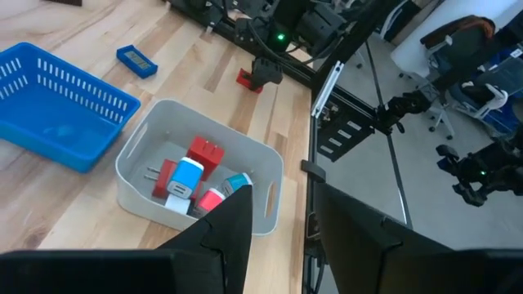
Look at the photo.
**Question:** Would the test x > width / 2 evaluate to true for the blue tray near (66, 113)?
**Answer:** no

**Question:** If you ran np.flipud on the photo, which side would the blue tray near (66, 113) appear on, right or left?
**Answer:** left

